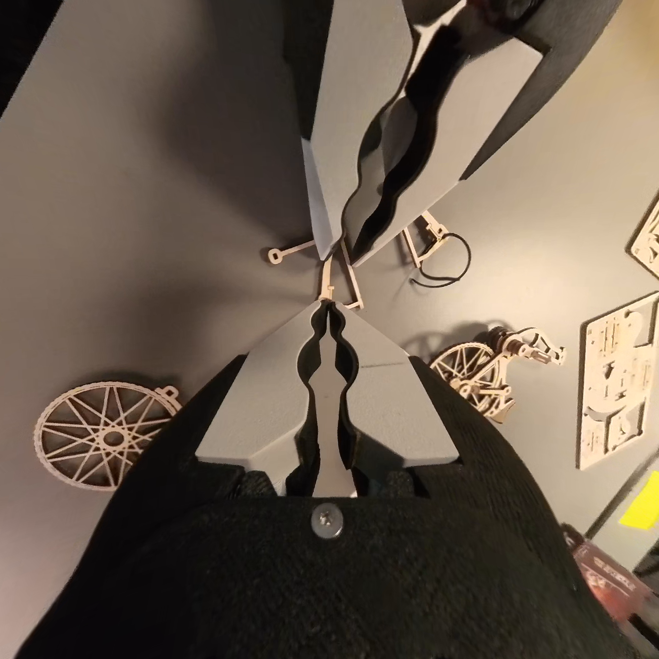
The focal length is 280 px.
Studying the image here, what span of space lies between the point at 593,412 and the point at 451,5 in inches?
13.15

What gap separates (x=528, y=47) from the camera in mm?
82

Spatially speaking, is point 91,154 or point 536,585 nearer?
point 536,585

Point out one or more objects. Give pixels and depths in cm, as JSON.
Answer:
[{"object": "small wooden key-shaped stick", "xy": [278, 254], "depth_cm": 14.6}]

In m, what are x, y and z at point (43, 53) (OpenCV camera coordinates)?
(-0.110, -0.106, 0.106)

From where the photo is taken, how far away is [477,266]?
0.187 m

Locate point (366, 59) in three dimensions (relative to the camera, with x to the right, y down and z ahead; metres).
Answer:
(0.011, -0.078, 0.080)

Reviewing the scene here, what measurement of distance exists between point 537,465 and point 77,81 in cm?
40.8

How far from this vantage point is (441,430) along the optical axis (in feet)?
0.232

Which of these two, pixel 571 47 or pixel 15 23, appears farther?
pixel 15 23

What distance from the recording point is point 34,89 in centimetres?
10.8

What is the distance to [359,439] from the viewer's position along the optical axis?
0.228 feet

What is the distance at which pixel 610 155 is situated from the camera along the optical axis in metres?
0.193

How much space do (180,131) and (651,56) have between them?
29.7 centimetres

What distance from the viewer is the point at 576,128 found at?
0.590ft

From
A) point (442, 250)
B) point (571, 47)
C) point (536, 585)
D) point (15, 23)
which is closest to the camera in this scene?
point (536, 585)

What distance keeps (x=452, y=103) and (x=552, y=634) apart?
0.423ft

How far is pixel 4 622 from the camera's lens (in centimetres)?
16.0
